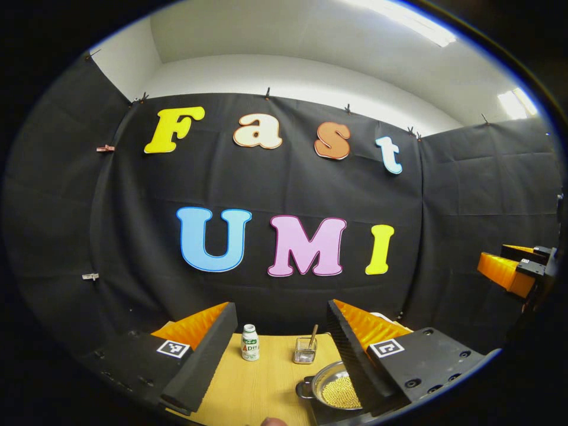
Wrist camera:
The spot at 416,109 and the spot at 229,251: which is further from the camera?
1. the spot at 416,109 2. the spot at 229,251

1

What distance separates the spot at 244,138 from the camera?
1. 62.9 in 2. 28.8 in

2

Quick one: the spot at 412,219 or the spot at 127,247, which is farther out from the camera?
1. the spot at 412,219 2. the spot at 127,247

1

